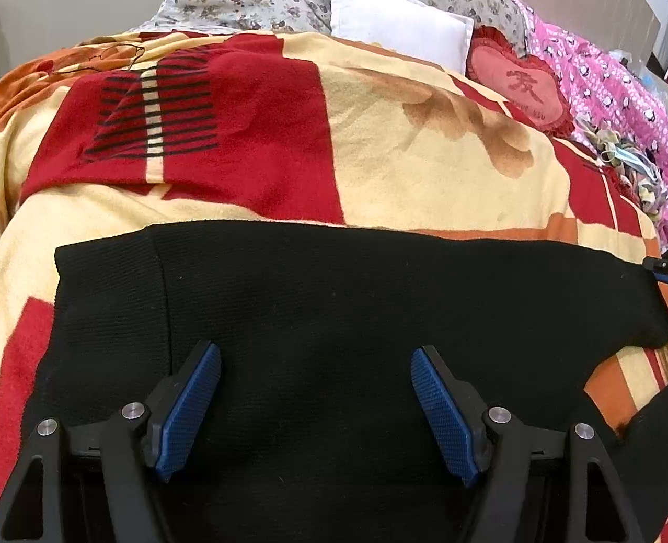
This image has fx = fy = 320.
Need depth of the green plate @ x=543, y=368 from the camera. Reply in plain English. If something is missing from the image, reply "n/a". n/a
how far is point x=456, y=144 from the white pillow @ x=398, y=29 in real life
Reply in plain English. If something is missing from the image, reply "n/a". Looks like 23.0 inches.
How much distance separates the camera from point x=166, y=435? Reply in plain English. Somewhere near 2.5 inches.
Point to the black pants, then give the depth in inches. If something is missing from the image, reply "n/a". x=372, y=306, 5.6 inches
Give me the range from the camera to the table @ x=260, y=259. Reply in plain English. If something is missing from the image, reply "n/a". n/a
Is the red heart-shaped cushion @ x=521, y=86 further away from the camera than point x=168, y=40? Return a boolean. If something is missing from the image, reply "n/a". true
